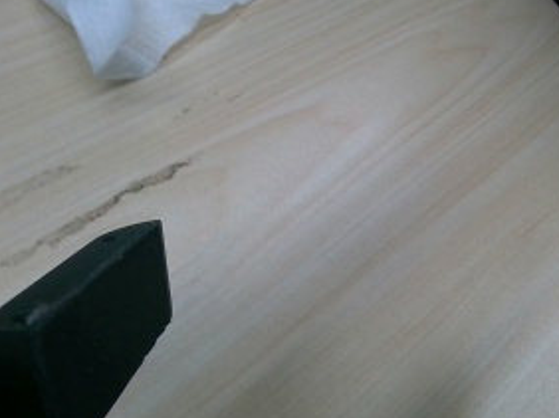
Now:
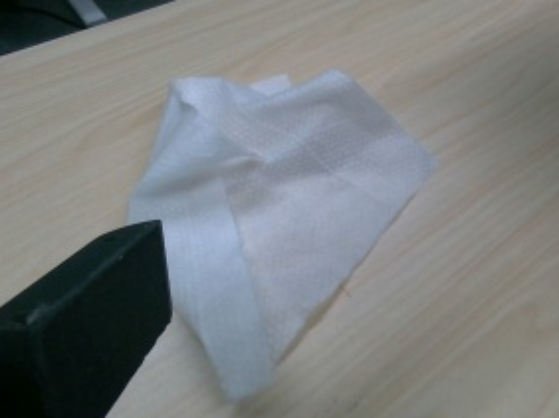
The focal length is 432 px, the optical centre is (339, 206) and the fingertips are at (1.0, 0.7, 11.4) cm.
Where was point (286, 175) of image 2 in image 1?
out of view
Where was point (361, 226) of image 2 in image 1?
out of view
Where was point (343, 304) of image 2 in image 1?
[237, 26]
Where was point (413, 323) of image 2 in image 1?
[307, 41]
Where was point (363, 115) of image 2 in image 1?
out of view
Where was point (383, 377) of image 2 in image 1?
[268, 78]
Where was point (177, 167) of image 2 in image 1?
out of view
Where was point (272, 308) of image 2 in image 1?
[156, 17]
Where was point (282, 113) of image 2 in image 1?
out of view
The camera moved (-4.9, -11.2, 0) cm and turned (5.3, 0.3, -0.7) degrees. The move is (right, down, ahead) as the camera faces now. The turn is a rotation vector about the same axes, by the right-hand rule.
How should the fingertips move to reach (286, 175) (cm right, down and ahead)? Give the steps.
Match in image 1: out of view, so can't triangulate
Estimated depth ≈ 24.3 cm
Right of the camera = (x - centre x) · depth / focal length = (286 - 339) · 24.3 / 432 = -3.0 cm
Down from the camera = (y - centre y) · depth / focal length = (175 - 206) · 24.3 / 432 = -1.7 cm
Offset = (right, down, depth) - fingertips = (-3.0, -1.7, 24.3) - (1.0, 0.7, 11.4) = (-4.0, -2.4, 12.9) cm
Between the fingers? no
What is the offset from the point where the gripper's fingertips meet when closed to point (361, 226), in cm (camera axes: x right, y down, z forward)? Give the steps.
Match in image 1: out of view, so can't triangulate
Estimated depth ≈ 22.9 cm
Right of the camera = (x - centre x) · depth / focal length = (361 - 339) · 22.9 / 432 = 1.2 cm
Down from the camera = (y - centre y) · depth / focal length = (226 - 206) · 22.9 / 432 = 1.1 cm
Offset = (right, down, depth) - fingertips = (1.2, 1.1, 22.9) - (1.0, 0.7, 11.4) = (0.2, 0.4, 11.5) cm
Between the fingers? no
